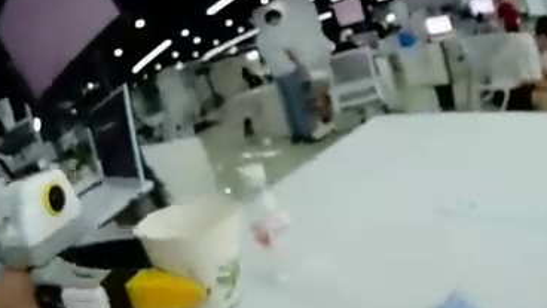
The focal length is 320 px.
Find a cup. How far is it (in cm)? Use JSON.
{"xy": [191, 238], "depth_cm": 18.1}
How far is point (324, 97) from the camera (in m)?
3.432
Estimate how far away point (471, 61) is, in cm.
175.1
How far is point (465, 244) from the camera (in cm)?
37.0
